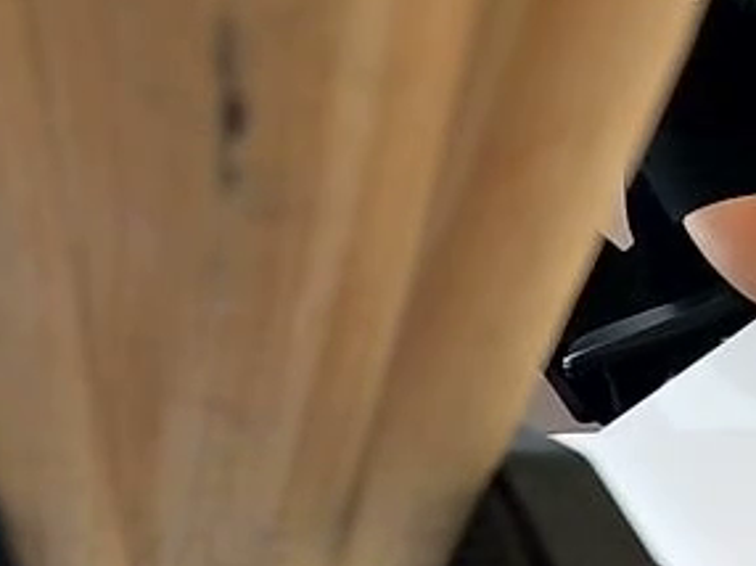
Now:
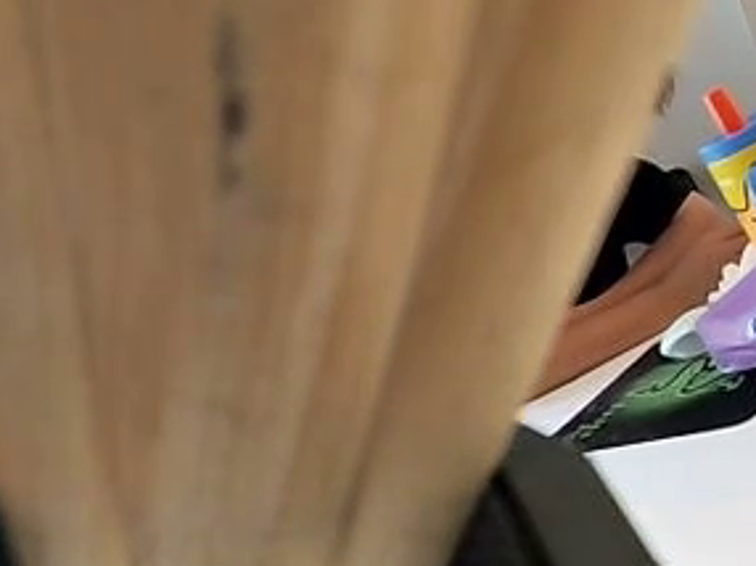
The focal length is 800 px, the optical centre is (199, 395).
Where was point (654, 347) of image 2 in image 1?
out of view
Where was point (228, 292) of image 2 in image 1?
moved
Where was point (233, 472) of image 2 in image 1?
moved
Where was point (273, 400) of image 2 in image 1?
moved
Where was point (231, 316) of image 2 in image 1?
moved
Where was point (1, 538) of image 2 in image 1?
on the gripper
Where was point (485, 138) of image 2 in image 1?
on the gripper
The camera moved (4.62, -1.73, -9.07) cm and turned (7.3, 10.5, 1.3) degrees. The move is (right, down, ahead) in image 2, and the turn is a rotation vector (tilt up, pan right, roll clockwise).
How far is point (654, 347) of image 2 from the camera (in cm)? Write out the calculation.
In image 1: out of view, so can't triangulate
Depth ≈ 94.7 cm
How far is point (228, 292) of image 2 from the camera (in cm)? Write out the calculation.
In image 1: it moved, so can't triangulate
Depth ≈ 5.8 cm
